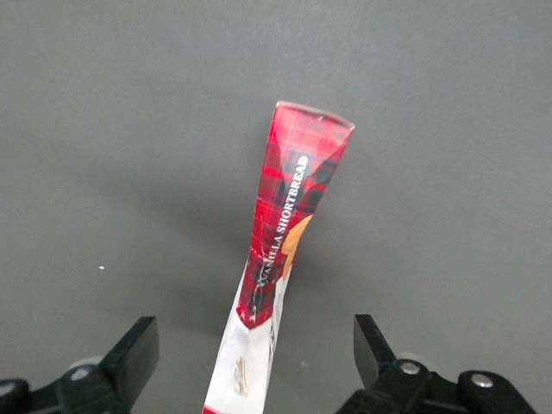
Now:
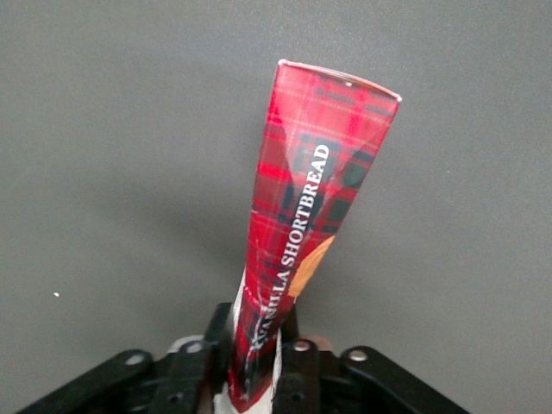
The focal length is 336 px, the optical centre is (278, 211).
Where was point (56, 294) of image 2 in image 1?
[101, 267]
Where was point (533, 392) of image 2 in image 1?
[477, 342]
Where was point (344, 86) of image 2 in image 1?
[318, 119]
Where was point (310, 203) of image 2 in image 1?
[295, 193]
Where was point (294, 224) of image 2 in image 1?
[285, 206]
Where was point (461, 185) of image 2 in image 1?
[419, 180]
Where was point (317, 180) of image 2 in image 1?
[300, 179]
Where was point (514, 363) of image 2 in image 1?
[462, 319]
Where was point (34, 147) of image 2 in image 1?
[85, 152]
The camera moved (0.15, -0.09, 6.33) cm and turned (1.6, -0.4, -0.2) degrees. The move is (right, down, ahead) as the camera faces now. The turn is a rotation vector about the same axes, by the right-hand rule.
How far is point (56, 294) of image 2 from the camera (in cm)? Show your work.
Same point in image 1: (101, 267)
Lens distortion: small
With the camera's turn undone = (101, 267) rotated by (-1.6, 0.4, 0.2) degrees = (103, 276)
Disparity in x = 103 - 56 = 47 px
Pixels from centre = 103 - 278 = -175 px
Depth = (focal length * move right - pixels from centre * move ahead) / disparity = (336 * 0.15 - (-175) * 6.33) / 47 = (50.4 - (-1107.75)) / 47 = 1158.15 / 47 = 24.6 cm
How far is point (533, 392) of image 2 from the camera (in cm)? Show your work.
Same point in image 1: (477, 342)
Lens distortion: small
With the camera's turn undone = (477, 342) rotated by (-1.6, 0.4, 0.2) degrees = (482, 354)
Disparity in x = 482 - 533 = -51 px
Pixels from centre = 482 - 278 = 204 px
Depth = (focal length * move right - pixels from centre * move ahead) / disparity = (336 * 0.15 - 204 * 6.33) / (-51) = (50.4 - 1291.32) / (-51) = -1240.92 / (-51) = 24.3 cm
